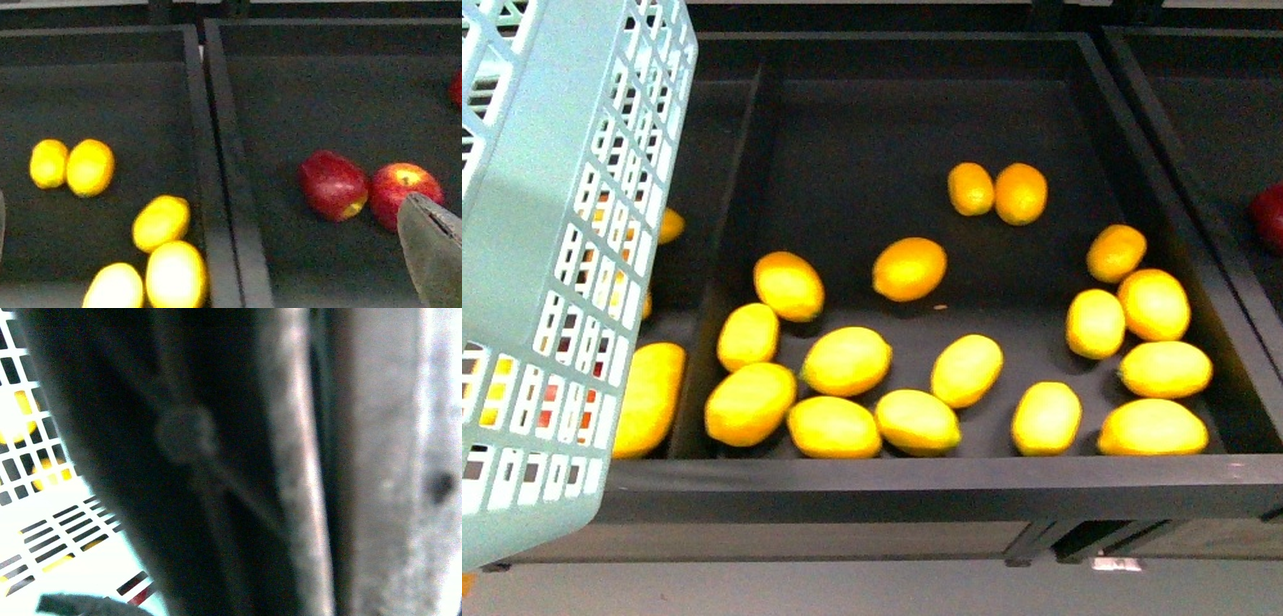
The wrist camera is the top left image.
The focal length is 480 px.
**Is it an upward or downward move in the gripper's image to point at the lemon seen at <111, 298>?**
down

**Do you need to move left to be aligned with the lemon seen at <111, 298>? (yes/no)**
yes

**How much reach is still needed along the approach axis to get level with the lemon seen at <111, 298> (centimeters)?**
24.2 cm

